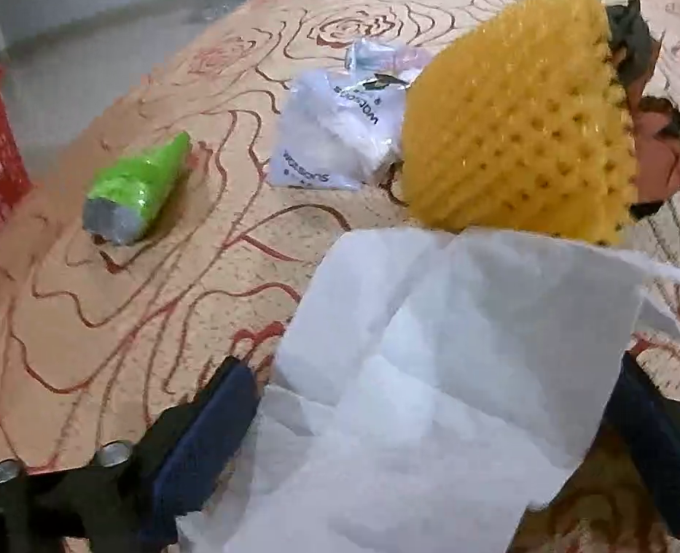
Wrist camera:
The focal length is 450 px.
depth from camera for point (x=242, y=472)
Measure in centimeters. 10.8
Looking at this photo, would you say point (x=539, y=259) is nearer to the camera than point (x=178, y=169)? yes
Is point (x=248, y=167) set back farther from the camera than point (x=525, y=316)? yes
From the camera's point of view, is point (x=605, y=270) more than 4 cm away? yes
